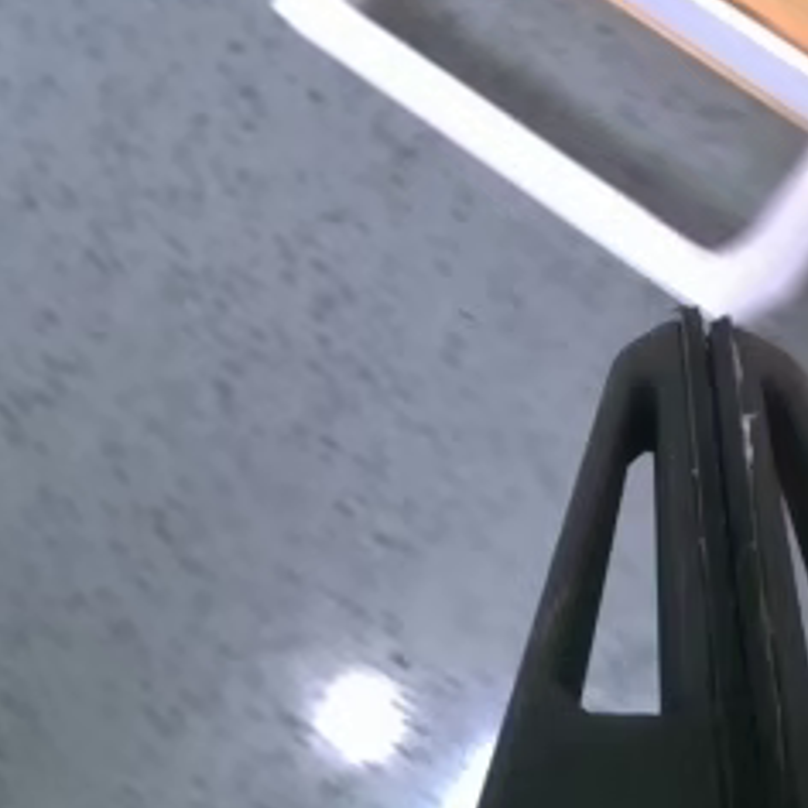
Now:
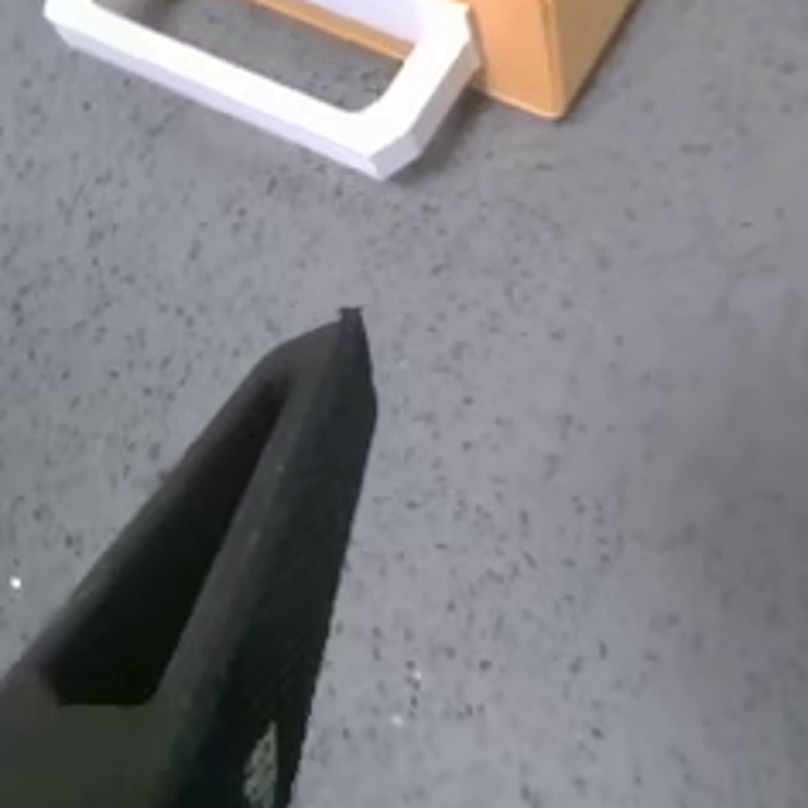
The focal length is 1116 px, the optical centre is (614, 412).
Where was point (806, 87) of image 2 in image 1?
out of view
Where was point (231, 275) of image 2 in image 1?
[498, 393]
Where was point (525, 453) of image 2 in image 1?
out of view
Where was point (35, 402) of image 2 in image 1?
[247, 528]
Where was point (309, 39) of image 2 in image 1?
[628, 35]
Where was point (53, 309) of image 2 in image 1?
[269, 402]
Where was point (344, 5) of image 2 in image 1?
[700, 37]
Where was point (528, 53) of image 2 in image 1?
out of view
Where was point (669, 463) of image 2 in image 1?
out of view
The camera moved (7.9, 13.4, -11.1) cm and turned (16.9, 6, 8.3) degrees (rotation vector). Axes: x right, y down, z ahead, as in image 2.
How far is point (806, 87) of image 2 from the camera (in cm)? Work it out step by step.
Same point in image 1: out of view, so can't triangulate
Estimated depth ≈ 40.5 cm
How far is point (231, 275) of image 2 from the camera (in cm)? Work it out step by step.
Same point in image 1: (498, 393)
Lens distortion: small
Corrected for the turn = (498, 393) rotated by (-16.9, -6, -8.3) degrees = (393, 759)
Parallax in y = 759 - 275 = 484 px
Pixels from centre = 759 - 412 = 347 px
Depth = (focal length * move down - pixels from centre * move ahead) / parallax = (1116 * 13.4 - 347 * (-11.1)) / 484 = (14954.4 - (-3851.7)) / 484 = 18806.1 / 484 = 38.9 cm
